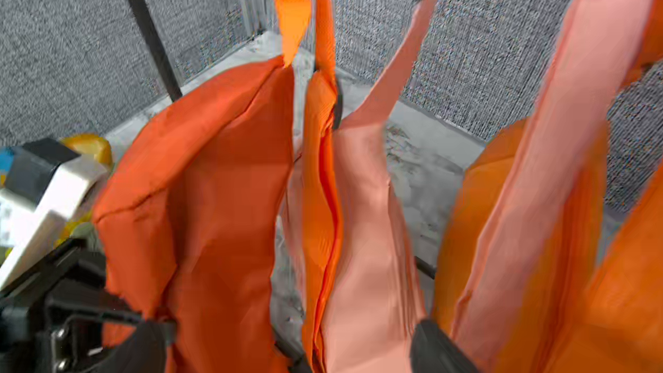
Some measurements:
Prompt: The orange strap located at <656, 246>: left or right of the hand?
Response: right

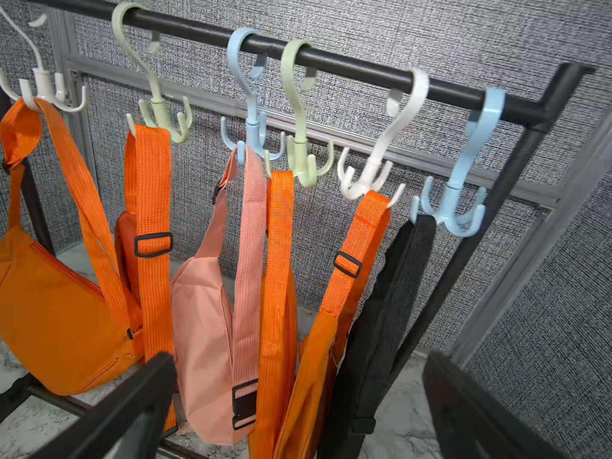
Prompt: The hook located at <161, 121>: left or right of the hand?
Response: left

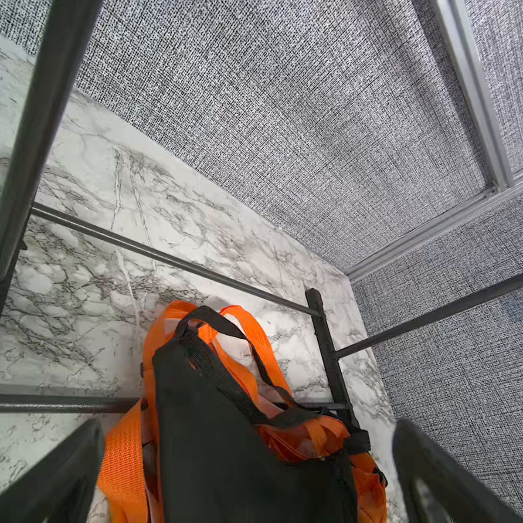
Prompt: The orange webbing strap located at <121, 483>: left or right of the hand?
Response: left

